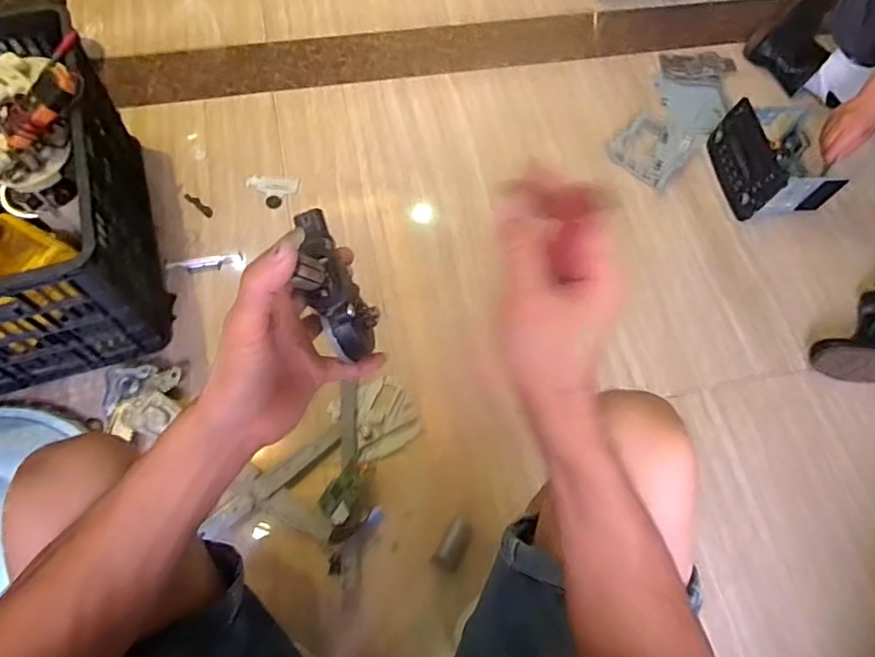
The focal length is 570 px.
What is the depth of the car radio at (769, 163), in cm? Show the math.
Endpoints: (741, 98), (813, 210)
Physical span ≈ 26.5 cm
Apparent span = √((813 - 741)² + (210 - 98)²) = 133 px
Depth = focal length × physical span / apparent span = 570 × 26.5 / 133 = 113.6 cm
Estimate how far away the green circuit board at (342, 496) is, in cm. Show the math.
Endpoints: (366, 467), (325, 516)
Physical span ≈ 9.3 cm
Apparent span = √((366 - 325)² + (516 - 467)²) = 64 px
Depth = focal length × physical span / apparent span = 570 × 9.3 / 64 = 82.8 cm
